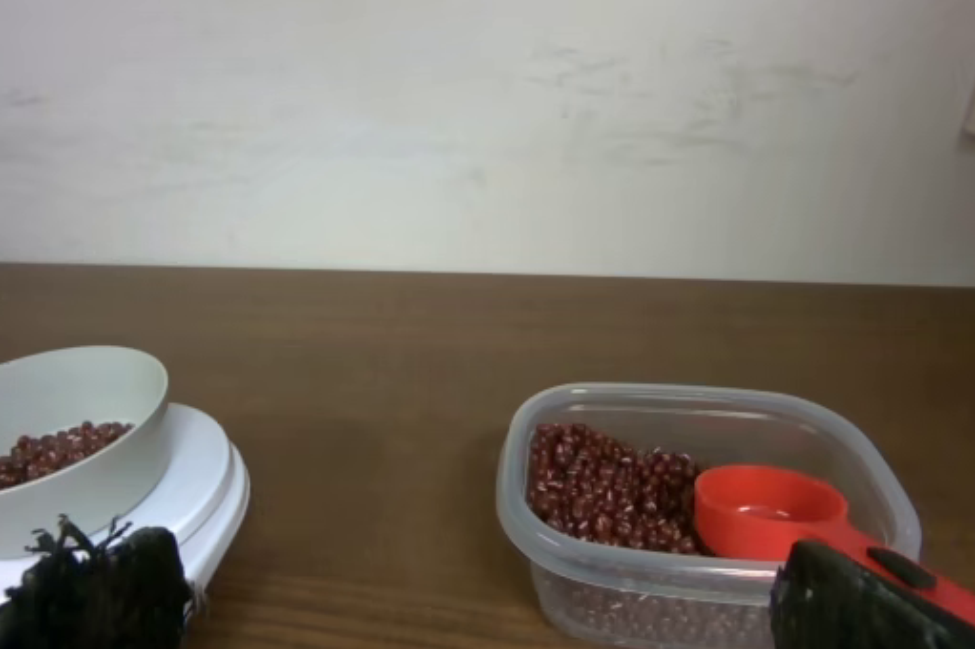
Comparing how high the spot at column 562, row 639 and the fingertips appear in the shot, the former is lower.
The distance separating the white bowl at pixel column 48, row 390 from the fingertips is 33.9 cm.
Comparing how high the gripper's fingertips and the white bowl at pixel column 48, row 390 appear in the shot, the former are lower.
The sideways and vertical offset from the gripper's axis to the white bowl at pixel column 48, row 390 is 24.1 cm to the left and 9.4 cm down.
